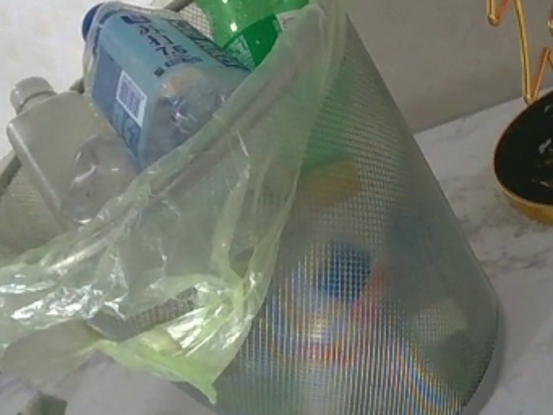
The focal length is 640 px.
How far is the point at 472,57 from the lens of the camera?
2.085ft

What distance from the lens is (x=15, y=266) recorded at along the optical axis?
28.0cm

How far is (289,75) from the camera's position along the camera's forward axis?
266 millimetres

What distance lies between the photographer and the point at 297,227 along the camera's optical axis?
298mm

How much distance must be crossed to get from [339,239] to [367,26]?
37.6 cm

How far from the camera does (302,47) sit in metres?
0.27

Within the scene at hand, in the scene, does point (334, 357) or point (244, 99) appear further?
point (334, 357)

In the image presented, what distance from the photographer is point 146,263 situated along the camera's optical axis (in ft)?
0.86

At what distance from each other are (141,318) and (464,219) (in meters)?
0.34

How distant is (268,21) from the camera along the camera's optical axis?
1.031 ft

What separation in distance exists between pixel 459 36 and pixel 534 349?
1.040ft

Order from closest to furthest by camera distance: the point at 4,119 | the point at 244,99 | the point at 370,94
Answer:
the point at 244,99 < the point at 370,94 < the point at 4,119

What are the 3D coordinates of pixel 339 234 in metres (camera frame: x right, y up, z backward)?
(0.030, -0.013, -0.315)

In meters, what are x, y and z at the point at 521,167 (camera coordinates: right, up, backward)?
(0.198, 0.032, -0.532)

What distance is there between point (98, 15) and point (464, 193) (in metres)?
0.37

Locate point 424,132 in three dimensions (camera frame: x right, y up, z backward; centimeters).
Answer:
(15.2, 7.8, -67.7)

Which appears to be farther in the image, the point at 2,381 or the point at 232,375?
the point at 2,381

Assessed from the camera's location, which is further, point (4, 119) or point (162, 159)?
point (4, 119)

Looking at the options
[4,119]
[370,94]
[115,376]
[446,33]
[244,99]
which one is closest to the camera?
[244,99]

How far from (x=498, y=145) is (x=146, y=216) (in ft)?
1.30

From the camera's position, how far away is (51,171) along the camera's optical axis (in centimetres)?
40.3

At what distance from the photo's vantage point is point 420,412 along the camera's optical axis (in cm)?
39.8

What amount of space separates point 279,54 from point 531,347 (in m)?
0.29
